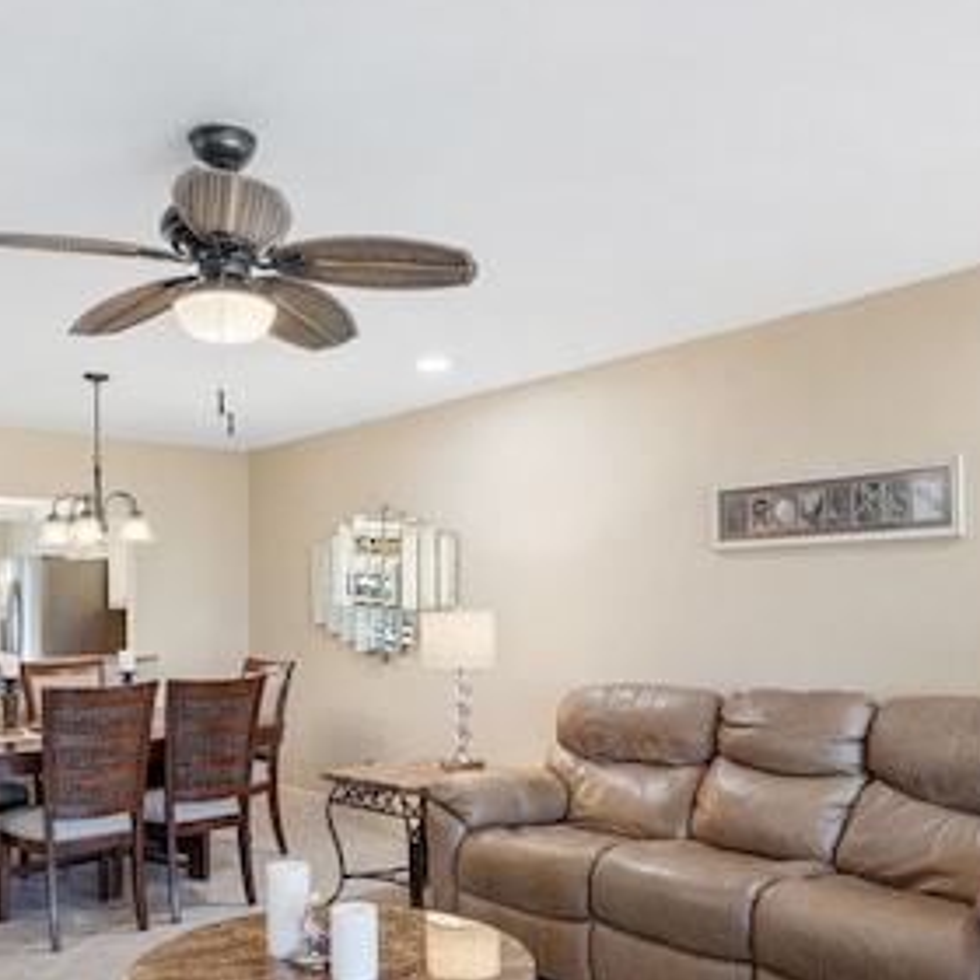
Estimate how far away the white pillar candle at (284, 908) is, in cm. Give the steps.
Edge pixels: (289, 857), (284, 960)
Actual size ≈ 24.0 cm
Size in the image = √((289 - 284)² + (960 - 857)²) = 103 px
Focal length ≈ 1020 px
Distance from the camera = focal length · actual size / size in the image = 1020 · 24.0 / 103 = 237.7 cm
